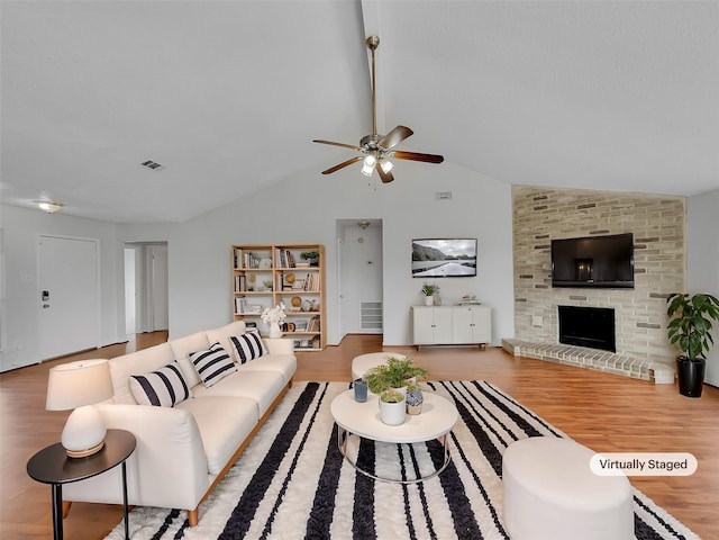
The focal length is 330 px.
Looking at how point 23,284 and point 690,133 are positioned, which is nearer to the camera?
point 690,133

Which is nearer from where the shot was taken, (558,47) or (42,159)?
(558,47)

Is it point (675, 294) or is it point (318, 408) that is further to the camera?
point (675, 294)

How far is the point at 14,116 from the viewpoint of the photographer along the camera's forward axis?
260 centimetres

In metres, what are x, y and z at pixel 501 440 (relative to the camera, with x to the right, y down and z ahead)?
(1.05, 1.26, 2.40)

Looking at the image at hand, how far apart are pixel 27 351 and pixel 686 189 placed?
8.60 metres

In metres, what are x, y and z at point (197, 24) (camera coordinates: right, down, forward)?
(-1.09, -1.65, 2.18)

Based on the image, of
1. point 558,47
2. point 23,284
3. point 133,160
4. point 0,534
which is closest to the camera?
point 0,534

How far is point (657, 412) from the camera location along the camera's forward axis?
2883 mm

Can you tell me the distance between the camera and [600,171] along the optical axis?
3.79 metres

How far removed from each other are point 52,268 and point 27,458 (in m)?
3.81

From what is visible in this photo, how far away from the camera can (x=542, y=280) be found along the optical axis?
16.5ft

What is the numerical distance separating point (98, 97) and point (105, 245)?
421 cm

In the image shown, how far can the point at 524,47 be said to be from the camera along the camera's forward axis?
91.0 inches

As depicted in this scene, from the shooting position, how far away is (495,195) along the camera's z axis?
5.41m

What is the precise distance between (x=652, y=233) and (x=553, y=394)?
2.46m

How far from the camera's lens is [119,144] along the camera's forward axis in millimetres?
3232

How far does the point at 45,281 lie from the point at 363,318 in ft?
17.1

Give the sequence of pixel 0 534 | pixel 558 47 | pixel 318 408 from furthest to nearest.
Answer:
pixel 318 408 > pixel 558 47 > pixel 0 534

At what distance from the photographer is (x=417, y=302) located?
5.53 metres

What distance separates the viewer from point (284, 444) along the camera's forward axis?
2.37 meters

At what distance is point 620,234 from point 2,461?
21.3 feet

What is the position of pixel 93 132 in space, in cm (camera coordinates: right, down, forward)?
(-242, -125, 296)
